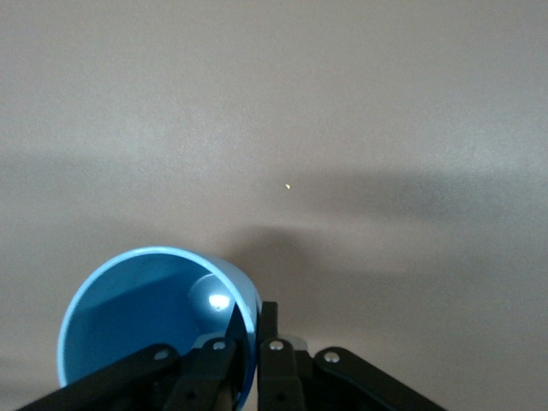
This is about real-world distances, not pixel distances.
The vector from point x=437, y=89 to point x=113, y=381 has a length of 23 cm.
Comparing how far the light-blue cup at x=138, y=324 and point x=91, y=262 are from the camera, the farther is point x=91, y=262.
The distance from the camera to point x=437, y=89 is 21 cm.
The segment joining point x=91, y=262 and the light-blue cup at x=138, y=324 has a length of 10 cm.
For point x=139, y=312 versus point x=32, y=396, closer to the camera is point x=139, y=312.
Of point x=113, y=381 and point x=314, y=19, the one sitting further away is point x=314, y=19.
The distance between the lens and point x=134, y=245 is 24 cm.
